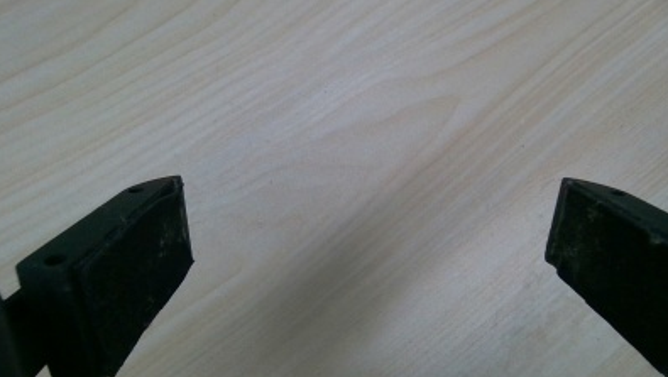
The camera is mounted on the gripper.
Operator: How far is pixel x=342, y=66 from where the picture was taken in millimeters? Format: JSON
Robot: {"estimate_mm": 181}
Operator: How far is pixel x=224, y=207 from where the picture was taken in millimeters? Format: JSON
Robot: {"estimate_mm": 165}
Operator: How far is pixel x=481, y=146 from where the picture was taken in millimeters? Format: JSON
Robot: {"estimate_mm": 174}
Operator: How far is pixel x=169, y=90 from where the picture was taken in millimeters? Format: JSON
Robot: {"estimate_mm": 176}
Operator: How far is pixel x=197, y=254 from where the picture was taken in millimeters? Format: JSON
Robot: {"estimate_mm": 160}
